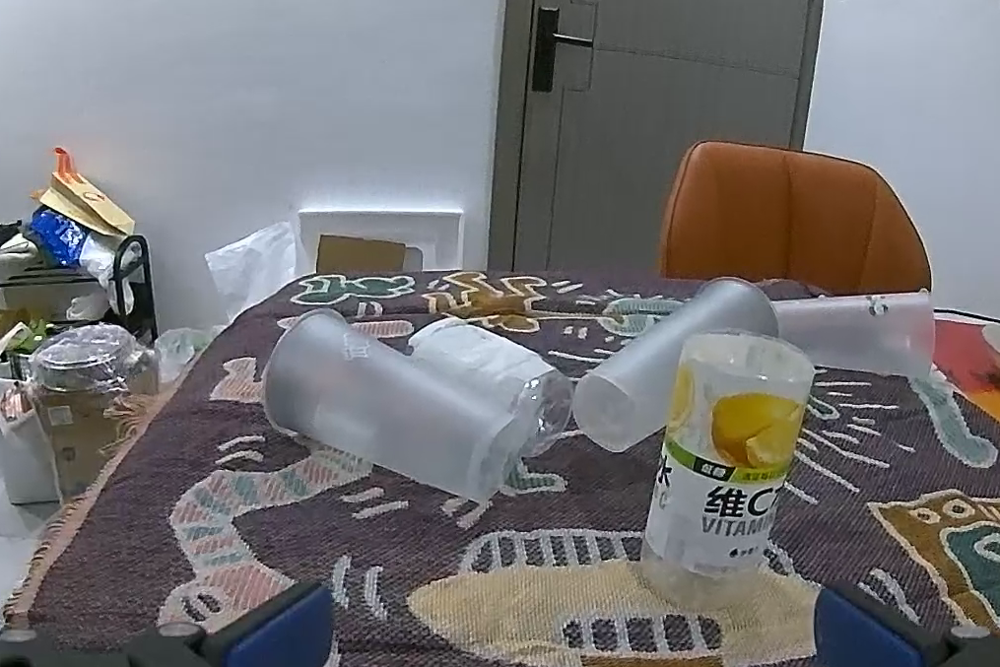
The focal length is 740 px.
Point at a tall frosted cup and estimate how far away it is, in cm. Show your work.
Position in the image: (335, 387)
Endpoints: (366, 459), (416, 365)
Size in pixels = √((416 - 366)² + (459 - 365)²) = 106 px
Real size ≈ 6.3 cm
Depth = focal length × real size / size in pixels = 740 × 6.3 / 106 = 44.0 cm
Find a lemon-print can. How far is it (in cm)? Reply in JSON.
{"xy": [740, 396], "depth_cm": 29.9}
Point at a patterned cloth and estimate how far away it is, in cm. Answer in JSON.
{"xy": [504, 645], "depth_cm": 31.7}
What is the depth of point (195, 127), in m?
1.650
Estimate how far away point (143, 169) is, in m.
1.666
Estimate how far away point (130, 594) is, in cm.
30.8
